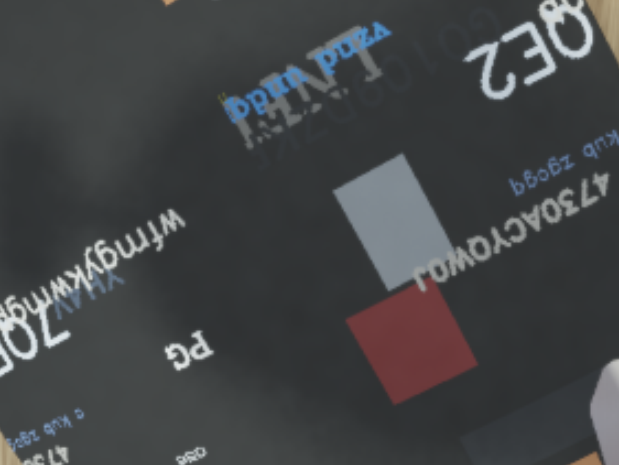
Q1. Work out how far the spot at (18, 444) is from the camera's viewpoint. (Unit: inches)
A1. around 6.3 inches

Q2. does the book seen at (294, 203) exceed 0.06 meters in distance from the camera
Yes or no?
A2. yes

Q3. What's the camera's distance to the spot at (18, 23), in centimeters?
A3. around 13.9 centimeters

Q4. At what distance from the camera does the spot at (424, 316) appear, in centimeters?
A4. around 14.1 centimeters

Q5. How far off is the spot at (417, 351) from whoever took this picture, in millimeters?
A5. around 142 millimeters

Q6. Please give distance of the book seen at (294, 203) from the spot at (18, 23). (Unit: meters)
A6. around 0.071 meters

